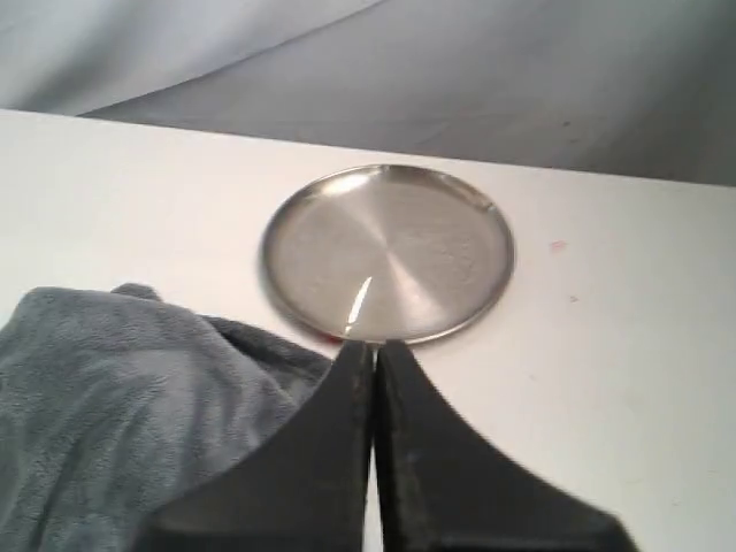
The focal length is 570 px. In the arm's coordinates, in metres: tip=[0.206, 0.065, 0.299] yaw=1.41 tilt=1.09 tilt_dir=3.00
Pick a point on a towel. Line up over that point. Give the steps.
Towel: pixel (133, 397)
Where the gripper would land: below the picture
Offset right in the picture ≈ -0.153 m
Offset up in the picture ≈ 0.119 m
Picture right, in the arm's axes = (cos(yaw), sin(yaw)) = (cos(1.41), sin(1.41)) = (0.160, 0.987)
Picture up, in the arm's axes = (-sin(yaw), cos(yaw)) = (-0.987, 0.160)
Move = offset right * picture right + offset up * picture up = -0.153 * (0.160, 0.987) + 0.119 * (-0.987, 0.160) = (-0.142, -0.132) m
Goal = tip + move = (0.206, 0.065) + (-0.142, -0.132) = (0.064, -0.067) m
Distance to move = sqrt((-0.142)^2 + (-0.132)^2) = 0.194 m
Lined up before moving (within 0.02 m)? 0.194 >= 0.02, so no
